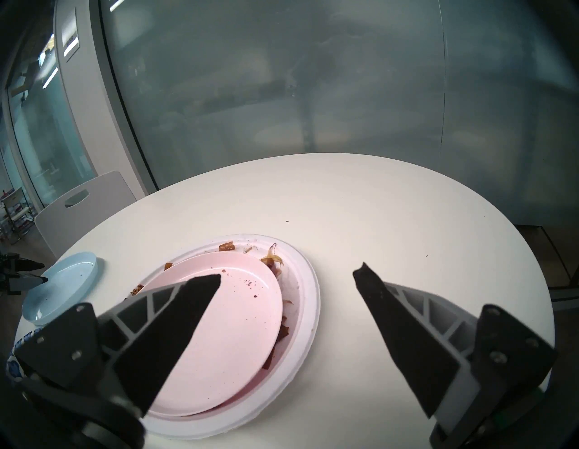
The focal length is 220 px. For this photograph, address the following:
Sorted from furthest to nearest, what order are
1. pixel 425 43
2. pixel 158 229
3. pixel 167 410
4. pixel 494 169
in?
pixel 494 169 → pixel 425 43 → pixel 158 229 → pixel 167 410

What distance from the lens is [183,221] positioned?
0.46m

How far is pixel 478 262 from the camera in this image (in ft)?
0.75

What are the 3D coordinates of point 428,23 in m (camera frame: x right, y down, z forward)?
(0.387, -0.534, 0.464)

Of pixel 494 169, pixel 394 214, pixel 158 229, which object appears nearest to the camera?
pixel 394 214

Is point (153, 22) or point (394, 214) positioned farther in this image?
point (153, 22)

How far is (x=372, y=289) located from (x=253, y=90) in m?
0.84

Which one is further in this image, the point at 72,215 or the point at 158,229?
the point at 72,215

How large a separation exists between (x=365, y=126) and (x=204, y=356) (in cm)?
74.0

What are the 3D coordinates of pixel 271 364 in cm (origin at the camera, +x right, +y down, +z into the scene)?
(-1.3, 12.6, 18.1)

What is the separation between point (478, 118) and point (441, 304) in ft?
2.54

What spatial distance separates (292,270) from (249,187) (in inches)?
13.54

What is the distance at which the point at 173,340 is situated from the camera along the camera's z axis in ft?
0.25

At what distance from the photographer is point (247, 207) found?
464mm

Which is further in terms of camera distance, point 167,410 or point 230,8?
point 230,8

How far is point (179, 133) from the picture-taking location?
3.213ft

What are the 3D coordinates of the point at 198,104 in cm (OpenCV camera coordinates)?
(-36.1, -47.7, 86.1)

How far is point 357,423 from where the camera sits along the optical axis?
13.4cm

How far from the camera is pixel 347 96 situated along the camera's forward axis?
66.3 centimetres

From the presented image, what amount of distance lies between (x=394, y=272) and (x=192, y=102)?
97.9 cm

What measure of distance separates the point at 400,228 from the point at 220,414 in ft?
1.01

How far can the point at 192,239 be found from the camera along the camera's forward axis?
39.6 cm

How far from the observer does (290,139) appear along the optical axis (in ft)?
2.66
